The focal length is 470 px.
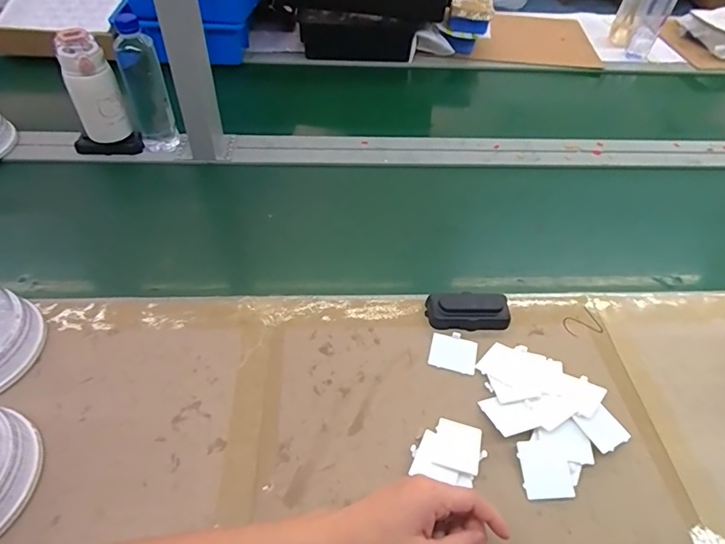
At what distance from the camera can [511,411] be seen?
51.9 centimetres

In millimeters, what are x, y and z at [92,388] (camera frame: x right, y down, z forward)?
(-304, 131, 524)

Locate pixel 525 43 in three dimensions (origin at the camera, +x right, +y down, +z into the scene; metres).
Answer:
(0.426, -0.598, 1.217)

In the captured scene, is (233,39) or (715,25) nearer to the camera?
(233,39)

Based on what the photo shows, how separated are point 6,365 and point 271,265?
1.189ft

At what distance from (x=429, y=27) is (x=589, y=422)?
94.0cm

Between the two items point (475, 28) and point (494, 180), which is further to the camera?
point (475, 28)

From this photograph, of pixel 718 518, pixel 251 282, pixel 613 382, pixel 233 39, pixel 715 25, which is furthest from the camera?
pixel 715 25

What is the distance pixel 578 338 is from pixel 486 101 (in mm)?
846

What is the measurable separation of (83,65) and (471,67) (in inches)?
34.18

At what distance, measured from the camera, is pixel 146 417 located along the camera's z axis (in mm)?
508

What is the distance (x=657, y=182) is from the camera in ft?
2.707

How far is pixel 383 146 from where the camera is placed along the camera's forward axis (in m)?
0.877

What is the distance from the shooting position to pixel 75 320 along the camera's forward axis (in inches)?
22.58

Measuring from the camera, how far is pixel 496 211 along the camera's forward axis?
2.646ft

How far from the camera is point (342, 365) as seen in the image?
562mm

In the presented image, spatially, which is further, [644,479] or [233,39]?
[233,39]

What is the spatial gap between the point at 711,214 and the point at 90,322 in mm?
986

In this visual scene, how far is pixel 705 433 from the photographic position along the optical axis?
20.94 inches

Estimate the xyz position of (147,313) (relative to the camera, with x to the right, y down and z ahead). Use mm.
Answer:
(-271, 53, 588)

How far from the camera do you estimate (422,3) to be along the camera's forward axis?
107.0 centimetres

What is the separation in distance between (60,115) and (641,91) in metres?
1.438

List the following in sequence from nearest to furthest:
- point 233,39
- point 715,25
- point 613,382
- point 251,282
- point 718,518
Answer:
point 718,518 → point 613,382 → point 251,282 → point 233,39 → point 715,25
